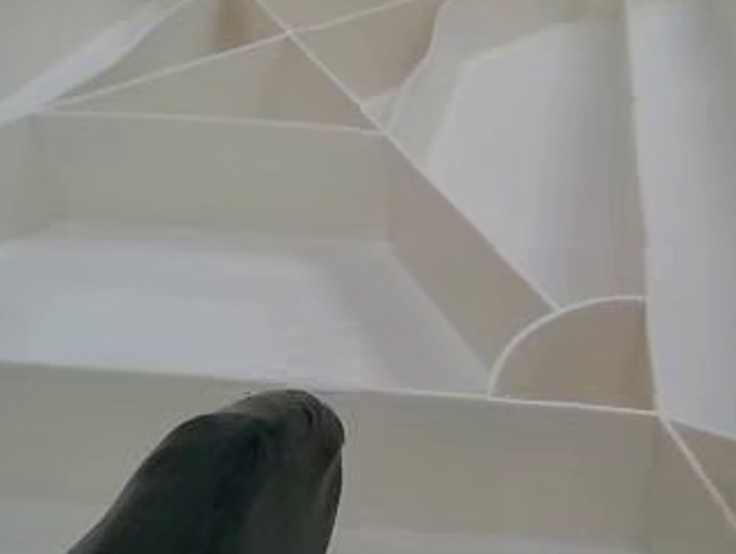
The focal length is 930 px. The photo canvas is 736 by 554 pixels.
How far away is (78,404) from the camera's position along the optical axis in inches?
5.32

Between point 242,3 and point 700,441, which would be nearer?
point 700,441

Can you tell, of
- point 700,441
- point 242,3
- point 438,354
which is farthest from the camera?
point 242,3

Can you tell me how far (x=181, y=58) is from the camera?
0.307 meters

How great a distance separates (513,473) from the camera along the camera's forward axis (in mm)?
131

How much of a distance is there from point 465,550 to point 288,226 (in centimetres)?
10.8

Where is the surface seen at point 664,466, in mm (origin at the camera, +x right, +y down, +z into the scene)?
(41, 26, 123)

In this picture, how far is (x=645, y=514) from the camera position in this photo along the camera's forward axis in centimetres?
12.8

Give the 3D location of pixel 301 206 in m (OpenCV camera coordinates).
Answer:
(-0.014, -0.016, 0.221)

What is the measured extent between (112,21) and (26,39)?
48 millimetres

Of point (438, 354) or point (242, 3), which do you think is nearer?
point (438, 354)

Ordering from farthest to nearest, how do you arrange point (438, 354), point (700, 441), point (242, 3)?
point (242, 3)
point (438, 354)
point (700, 441)

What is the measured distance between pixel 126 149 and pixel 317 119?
0.176 feet

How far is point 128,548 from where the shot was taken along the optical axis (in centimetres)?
6.8

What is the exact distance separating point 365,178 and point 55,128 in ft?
0.232

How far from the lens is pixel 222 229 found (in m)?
0.227

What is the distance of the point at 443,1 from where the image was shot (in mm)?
309

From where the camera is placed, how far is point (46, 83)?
12.05 inches

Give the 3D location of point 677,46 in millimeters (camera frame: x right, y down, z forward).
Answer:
(115, -86, 336)

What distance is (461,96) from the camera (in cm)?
29.4

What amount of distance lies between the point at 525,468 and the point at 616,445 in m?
0.014
